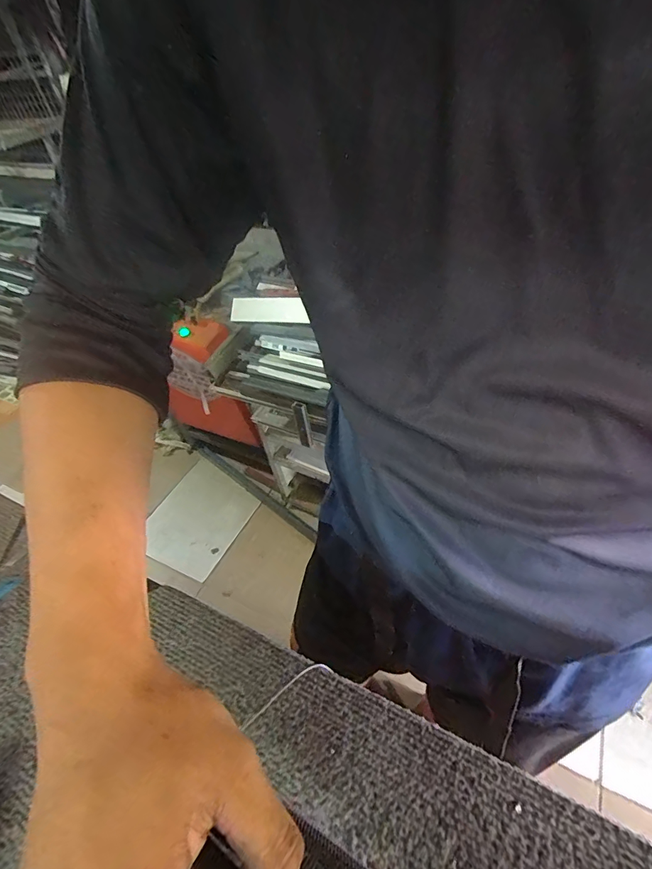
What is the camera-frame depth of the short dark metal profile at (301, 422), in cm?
100.4
